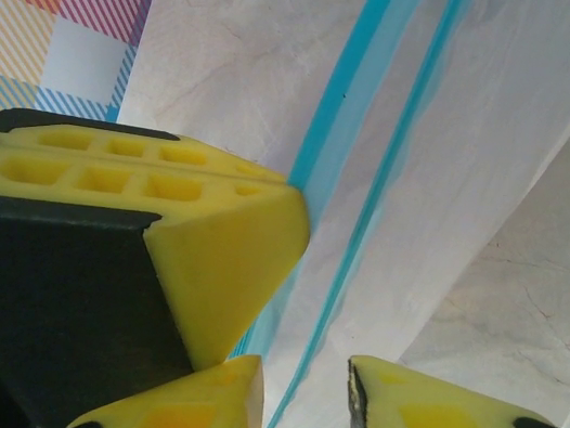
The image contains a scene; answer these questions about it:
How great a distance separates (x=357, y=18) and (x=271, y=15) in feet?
0.308

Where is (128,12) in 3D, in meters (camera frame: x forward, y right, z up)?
(0.553, -0.202, 0.260)

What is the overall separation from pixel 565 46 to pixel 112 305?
0.770 feet

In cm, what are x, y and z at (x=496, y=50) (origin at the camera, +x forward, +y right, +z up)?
(23.0, 11.7, 9.0)

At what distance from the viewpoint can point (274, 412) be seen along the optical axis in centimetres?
31.1

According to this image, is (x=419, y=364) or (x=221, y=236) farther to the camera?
(x=419, y=364)

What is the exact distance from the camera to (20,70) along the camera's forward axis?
0.508m

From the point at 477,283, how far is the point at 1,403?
0.208 meters

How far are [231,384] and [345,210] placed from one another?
0.723 ft

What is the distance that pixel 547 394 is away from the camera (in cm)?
19.3

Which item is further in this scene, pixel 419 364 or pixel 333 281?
pixel 333 281

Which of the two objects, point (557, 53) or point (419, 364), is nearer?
point (557, 53)

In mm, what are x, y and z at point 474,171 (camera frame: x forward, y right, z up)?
(232, 105, 23)

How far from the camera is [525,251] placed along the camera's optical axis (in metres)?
0.206

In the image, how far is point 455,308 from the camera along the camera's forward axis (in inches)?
8.93

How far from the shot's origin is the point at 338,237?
11.37 inches

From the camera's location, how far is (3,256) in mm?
63

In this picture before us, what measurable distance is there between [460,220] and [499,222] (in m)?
0.022

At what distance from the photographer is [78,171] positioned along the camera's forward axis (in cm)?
7.9

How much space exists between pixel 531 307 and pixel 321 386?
0.144 metres

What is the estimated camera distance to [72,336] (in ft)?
0.235

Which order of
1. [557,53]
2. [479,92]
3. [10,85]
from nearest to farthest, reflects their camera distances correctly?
[557,53], [479,92], [10,85]

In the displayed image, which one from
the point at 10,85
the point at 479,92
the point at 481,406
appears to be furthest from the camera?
the point at 10,85
